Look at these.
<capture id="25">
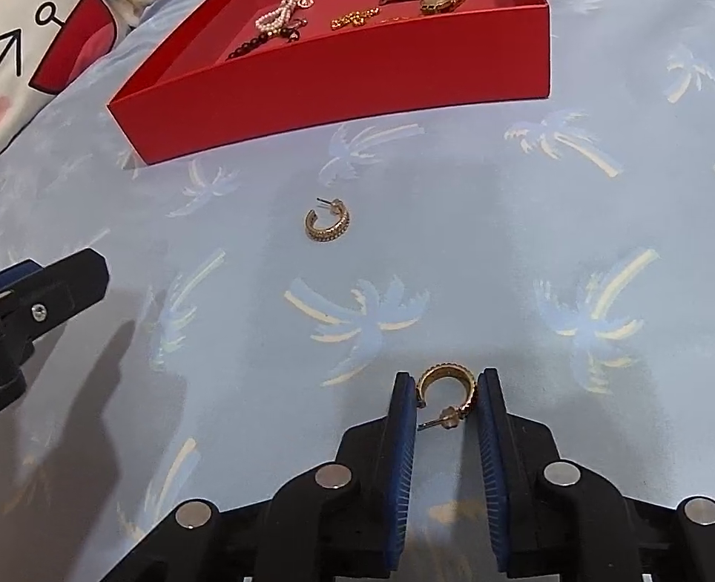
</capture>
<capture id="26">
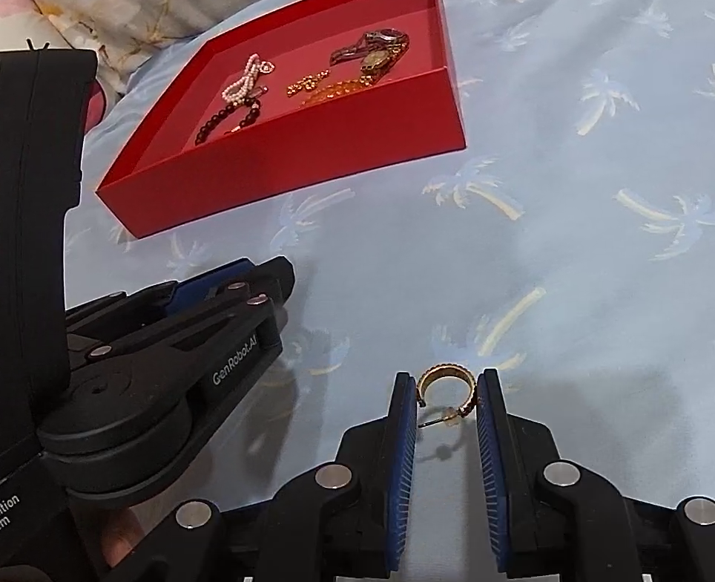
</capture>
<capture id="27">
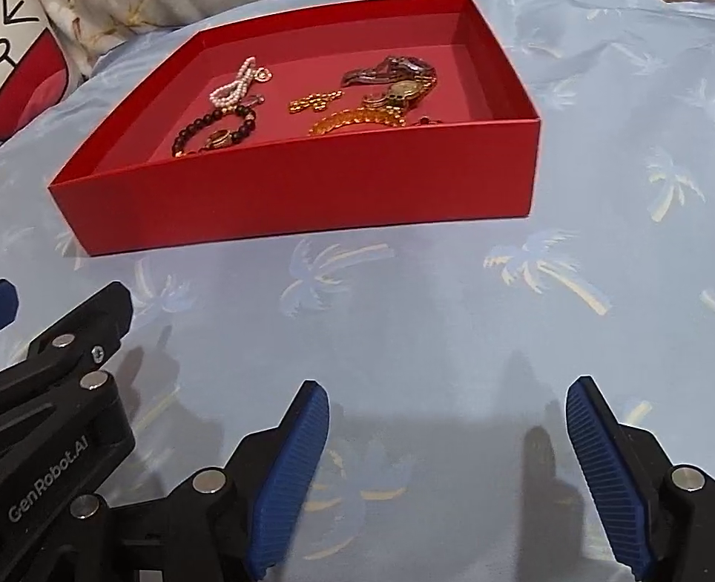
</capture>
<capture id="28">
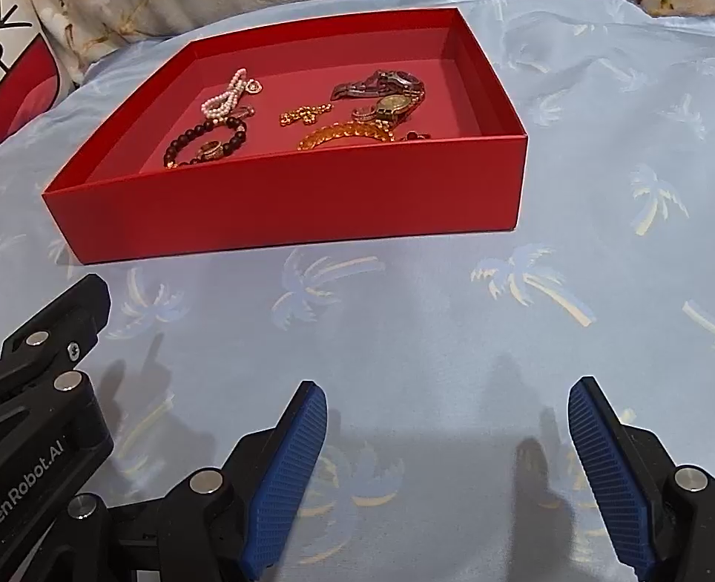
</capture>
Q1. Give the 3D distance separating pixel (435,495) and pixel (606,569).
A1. About 5.6 centimetres.

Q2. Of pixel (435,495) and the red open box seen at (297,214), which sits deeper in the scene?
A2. That would be the red open box seen at (297,214).

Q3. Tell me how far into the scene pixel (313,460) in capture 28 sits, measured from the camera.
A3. About 11.0 centimetres from the camera.

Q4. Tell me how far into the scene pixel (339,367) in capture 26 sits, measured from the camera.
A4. I'd say 18.0 centimetres.

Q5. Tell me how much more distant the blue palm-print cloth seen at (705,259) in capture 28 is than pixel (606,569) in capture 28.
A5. By about 7.1 centimetres.

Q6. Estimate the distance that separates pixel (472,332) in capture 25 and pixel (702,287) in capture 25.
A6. It comes to 7.8 centimetres.

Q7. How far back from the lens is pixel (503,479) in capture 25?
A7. Estimated at 7.4 centimetres.

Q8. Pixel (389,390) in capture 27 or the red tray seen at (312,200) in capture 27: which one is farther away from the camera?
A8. the red tray seen at (312,200) in capture 27

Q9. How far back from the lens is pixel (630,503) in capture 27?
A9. It's roughly 6.5 centimetres from the lens.

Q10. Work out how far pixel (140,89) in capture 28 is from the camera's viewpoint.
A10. About 28.7 centimetres from the camera.

